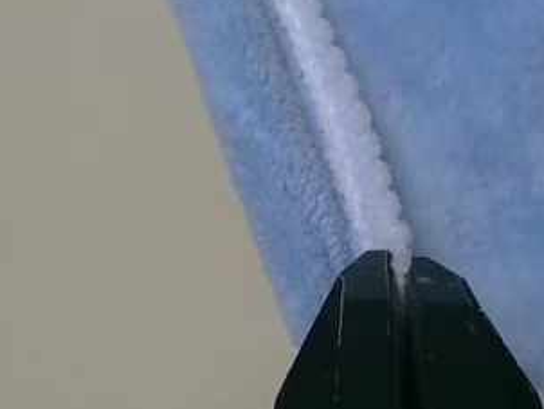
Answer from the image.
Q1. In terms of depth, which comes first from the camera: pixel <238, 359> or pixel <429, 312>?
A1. pixel <429, 312>

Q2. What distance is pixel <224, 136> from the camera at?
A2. 6.6 in

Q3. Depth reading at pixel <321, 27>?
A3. 6.4 in

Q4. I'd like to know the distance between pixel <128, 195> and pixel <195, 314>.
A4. 1.3 in

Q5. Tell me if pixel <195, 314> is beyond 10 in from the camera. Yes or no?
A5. no

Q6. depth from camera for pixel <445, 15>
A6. 6.5 in

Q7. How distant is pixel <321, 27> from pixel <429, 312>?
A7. 3.3 in

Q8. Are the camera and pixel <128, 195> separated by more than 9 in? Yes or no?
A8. no

